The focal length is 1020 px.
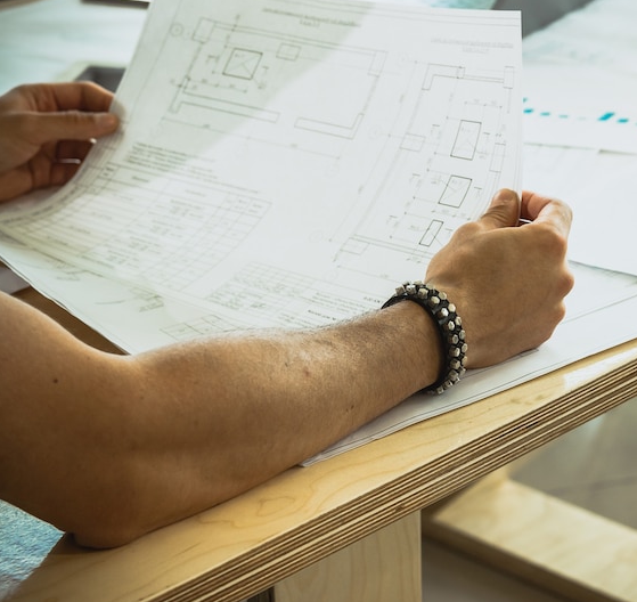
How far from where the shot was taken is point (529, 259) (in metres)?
0.75

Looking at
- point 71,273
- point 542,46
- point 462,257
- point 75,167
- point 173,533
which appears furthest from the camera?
point 542,46

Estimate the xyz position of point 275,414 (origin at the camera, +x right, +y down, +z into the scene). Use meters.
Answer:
(-0.03, 0.07, 0.64)

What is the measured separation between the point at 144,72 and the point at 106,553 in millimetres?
649

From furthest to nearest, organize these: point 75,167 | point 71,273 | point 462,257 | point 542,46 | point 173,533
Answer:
point 542,46, point 75,167, point 71,273, point 462,257, point 173,533

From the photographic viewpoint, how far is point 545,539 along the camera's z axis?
5.03ft

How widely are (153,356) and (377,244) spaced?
28cm

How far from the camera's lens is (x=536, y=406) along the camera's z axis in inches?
27.1

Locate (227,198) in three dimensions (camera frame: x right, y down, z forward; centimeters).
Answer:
(-9, -10, 96)

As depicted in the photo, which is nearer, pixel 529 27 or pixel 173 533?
pixel 173 533

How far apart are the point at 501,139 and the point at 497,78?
0.19ft

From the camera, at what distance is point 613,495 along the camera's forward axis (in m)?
1.74

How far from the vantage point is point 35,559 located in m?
0.61

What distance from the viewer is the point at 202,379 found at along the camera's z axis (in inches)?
24.7

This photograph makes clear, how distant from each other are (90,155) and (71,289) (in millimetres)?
270

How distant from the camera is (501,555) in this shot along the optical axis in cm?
152

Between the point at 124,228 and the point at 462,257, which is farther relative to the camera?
the point at 124,228

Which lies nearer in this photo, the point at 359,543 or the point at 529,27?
the point at 359,543

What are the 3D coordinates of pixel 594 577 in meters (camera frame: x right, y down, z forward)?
(0.39, 0.39, 1.44)

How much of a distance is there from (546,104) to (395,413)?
2.01ft

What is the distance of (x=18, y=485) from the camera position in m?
0.57

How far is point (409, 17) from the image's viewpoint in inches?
36.9

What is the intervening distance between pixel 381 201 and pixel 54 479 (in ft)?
1.34
